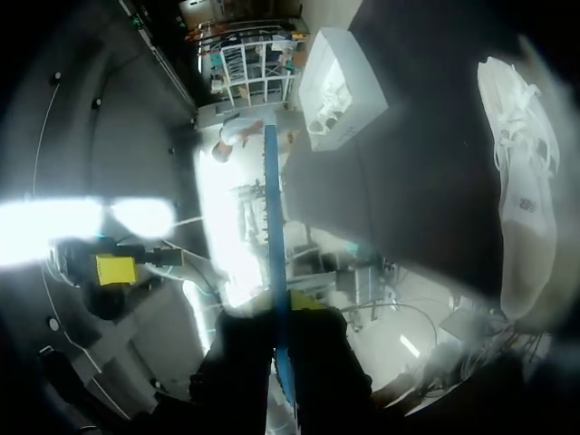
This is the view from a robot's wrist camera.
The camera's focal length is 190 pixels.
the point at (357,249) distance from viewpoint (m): 2.14
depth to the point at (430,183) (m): 0.29
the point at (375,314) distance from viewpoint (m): 1.99
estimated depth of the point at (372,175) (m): 0.50
